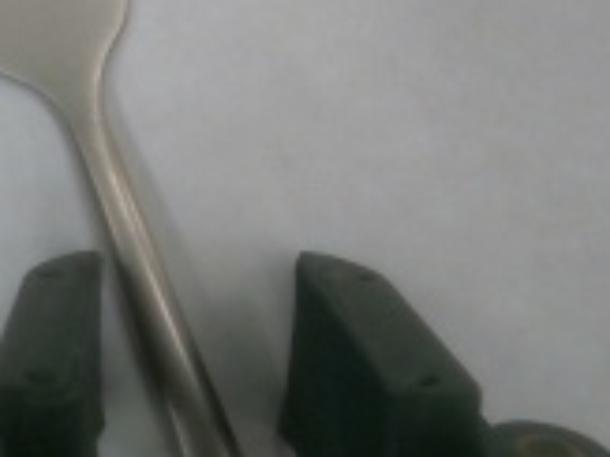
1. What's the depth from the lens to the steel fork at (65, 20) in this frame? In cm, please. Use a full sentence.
The steel fork at (65, 20) appears at a camera distance of 10.5cm.
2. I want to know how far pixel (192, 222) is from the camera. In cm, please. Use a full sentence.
The camera is separated from pixel (192, 222) by 11.1cm.
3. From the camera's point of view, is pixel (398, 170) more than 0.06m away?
Yep
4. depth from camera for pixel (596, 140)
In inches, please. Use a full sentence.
Pixel (596, 140) sits 4.7in from the camera.
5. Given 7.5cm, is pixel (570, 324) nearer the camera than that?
Nope
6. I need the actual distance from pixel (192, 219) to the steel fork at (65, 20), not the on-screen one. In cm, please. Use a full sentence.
The actual distance between pixel (192, 219) and the steel fork at (65, 20) is close to 3.1cm.
